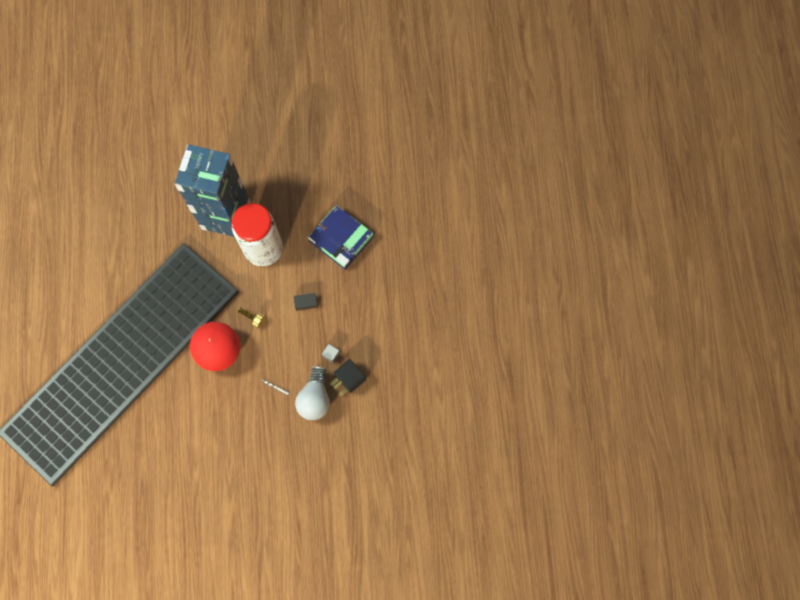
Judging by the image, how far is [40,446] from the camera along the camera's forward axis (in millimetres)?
1680

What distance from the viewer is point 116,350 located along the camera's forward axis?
1721 millimetres

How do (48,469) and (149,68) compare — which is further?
(149,68)

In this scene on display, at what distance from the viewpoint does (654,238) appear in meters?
1.77

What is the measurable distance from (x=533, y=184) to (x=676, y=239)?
26.1 centimetres

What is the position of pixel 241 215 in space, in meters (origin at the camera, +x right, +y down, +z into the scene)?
(-0.253, -0.135, 1.656)

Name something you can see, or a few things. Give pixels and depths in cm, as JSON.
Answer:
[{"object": "plug", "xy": [348, 377], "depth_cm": 168.3}, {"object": "keyboard", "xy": [117, 364], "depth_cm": 171.5}]

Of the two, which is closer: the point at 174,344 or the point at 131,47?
the point at 174,344

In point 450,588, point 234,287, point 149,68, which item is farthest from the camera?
point 149,68

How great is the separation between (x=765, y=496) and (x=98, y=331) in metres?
1.12

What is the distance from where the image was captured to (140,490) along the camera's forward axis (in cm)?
167.4

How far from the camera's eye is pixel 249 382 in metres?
1.72

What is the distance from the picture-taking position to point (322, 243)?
5.762 feet

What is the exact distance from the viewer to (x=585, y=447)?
1.68 m

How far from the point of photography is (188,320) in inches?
68.23

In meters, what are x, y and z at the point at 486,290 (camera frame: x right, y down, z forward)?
(0.146, -0.016, 1.755)

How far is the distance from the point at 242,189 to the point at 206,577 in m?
0.63

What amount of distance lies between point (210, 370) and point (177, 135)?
444mm
